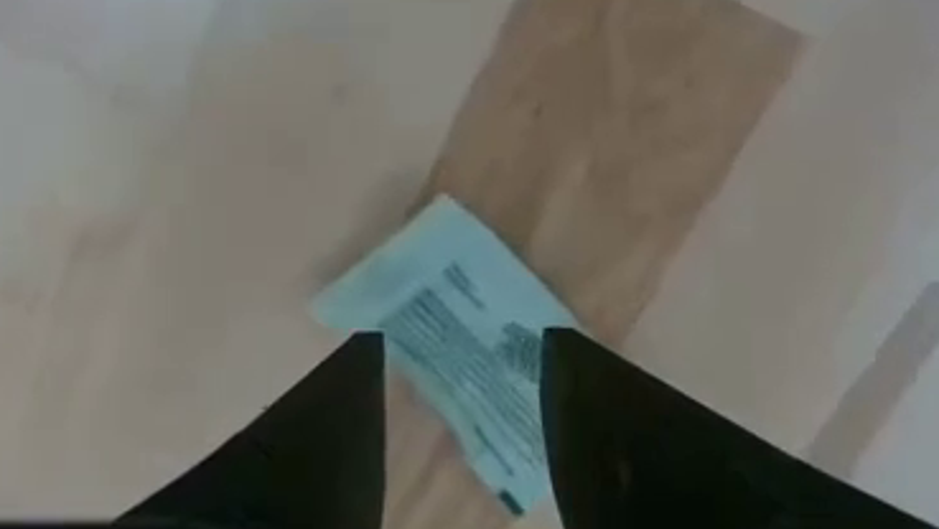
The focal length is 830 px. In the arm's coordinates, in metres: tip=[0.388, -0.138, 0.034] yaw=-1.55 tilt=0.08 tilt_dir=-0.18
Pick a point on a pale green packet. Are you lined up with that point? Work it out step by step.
Pale green packet: at (444, 291)
Where the gripper would land: (448, 270)
Offset right in the image ≈ -0.001 m
Offset up in the image ≈ -0.004 m
Image right, in the arm's axes = (cos(yaw), sin(yaw)) = (cos(-1.55), sin(-1.55)) = (0.021, -1.000)
Image up, in the arm's axes = (-sin(yaw), cos(yaw)) = (1.000, 0.021)
Move = offset right * image right + offset up * image up = -0.001 * (0.021, -1.000) + (-0.004) * (1.000, 0.021) = (-0.004, 0.001) m
Target = tip + move = (0.388, -0.138) + (-0.004, 0.001) = (0.384, -0.137) m
Length of the move = sqrt((-0.004)^2 + 0.001^2) = 0.004 m
Lined up (within 0.02 m)? 0.004 < 0.02, so yes
